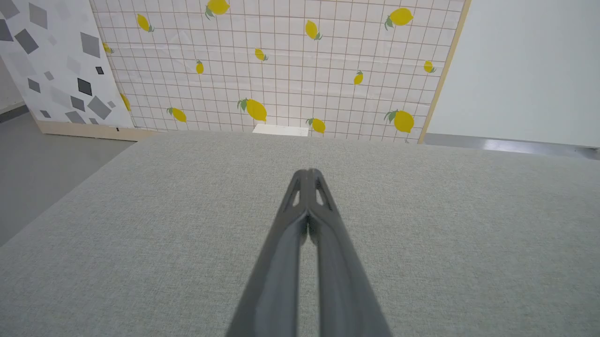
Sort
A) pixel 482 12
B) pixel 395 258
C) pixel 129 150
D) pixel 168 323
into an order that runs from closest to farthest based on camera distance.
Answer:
pixel 168 323, pixel 395 258, pixel 129 150, pixel 482 12

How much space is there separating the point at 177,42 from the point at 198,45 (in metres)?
0.08

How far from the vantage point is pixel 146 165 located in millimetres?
360

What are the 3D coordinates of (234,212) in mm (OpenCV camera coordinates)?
(-75, 63, 271)

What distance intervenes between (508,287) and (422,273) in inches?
3.02

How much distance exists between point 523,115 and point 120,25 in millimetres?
1740

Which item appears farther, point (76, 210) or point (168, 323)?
point (76, 210)

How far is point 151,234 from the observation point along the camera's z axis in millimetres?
244

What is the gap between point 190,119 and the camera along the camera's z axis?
101.0 cm

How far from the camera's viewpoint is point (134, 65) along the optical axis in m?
0.90

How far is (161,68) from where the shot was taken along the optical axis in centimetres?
89.5

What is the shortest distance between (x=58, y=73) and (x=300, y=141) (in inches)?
47.65

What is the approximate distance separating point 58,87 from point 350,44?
1275mm

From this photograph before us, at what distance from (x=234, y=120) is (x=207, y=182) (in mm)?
719

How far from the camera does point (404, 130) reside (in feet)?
3.07

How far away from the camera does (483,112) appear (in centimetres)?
103.8

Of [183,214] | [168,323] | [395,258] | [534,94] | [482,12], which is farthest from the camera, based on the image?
[534,94]

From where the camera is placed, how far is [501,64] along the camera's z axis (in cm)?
92.4

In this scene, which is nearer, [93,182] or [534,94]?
[93,182]

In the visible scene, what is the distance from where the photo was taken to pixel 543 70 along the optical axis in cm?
91.6

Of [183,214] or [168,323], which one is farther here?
[183,214]

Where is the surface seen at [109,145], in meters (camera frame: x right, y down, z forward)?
(-0.926, -0.065, 1.108)

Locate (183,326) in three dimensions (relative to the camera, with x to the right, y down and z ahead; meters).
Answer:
(-0.089, 0.131, 0.174)
